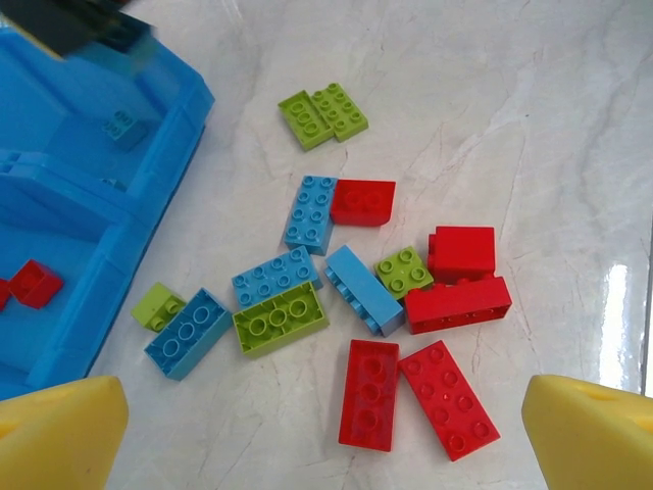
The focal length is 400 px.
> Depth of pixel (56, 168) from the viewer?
28.7 cm
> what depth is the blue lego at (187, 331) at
30.5 cm
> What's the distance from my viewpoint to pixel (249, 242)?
34.8 cm
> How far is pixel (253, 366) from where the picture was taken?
29.8 cm
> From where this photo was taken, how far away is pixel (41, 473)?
6.7 cm
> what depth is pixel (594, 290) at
26.6 cm
